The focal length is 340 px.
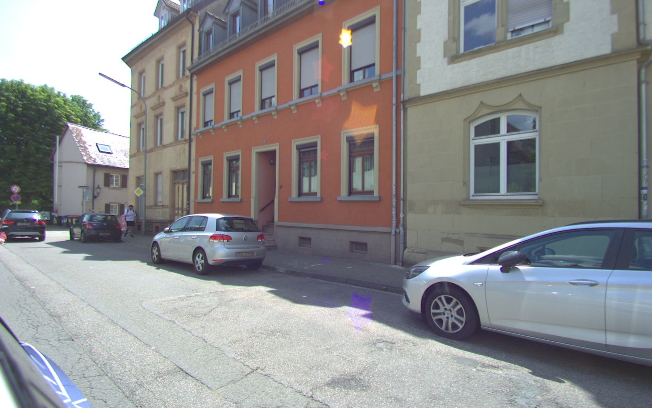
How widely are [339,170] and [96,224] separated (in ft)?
43.6

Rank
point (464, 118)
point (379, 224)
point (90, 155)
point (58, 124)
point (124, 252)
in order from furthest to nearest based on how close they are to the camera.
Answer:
1. point (58, 124)
2. point (90, 155)
3. point (124, 252)
4. point (379, 224)
5. point (464, 118)

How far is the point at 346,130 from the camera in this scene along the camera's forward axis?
10.3 m

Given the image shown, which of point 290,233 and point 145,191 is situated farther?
point 145,191

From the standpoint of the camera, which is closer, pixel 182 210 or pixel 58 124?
pixel 182 210

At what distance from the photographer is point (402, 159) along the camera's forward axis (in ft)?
29.7

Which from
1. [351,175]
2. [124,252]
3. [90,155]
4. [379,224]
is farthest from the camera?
[90,155]

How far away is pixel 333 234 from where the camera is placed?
34.6 feet

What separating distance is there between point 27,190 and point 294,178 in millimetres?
34125

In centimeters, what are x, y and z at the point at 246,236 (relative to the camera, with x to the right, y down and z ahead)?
(-183, 80, 837)

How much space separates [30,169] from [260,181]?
31.5 m

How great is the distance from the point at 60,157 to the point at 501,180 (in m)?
38.5

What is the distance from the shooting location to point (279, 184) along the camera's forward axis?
1242cm

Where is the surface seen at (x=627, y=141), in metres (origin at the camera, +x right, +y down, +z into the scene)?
(5.33, -1.04, 5.90)

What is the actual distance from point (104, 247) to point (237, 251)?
1021 centimetres

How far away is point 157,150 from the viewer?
19686mm

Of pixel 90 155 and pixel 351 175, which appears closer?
pixel 351 175

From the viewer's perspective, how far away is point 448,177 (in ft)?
26.2

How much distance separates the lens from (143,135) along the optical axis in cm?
2197

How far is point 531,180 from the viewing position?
7.12 meters

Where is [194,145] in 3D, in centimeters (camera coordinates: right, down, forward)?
(-634, -281, 1695)

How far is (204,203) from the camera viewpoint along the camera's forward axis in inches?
632

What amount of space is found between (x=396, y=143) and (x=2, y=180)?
3902 centimetres
